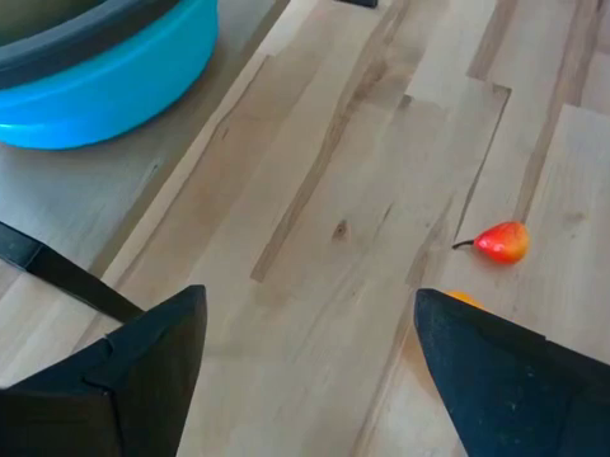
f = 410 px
Roughly how far is point <226, 263> from point <477, 375> in the actual scene? Measure in centimeters. Tell me briefly.
Answer:
Around 26 cm.
Of the two, point <267, 354> and point <568, 163>, which one is farther back? Tell me briefly.
Answer:
Point <568, 163> is farther.
Has point <275, 410> got more than 50 cm of space between it and the camera? (yes/no)
Answer:
No
How do point <508, 370> and point <226, 263> compare, which is closer to the camera? Tell me briefly.
Answer:
point <508, 370>
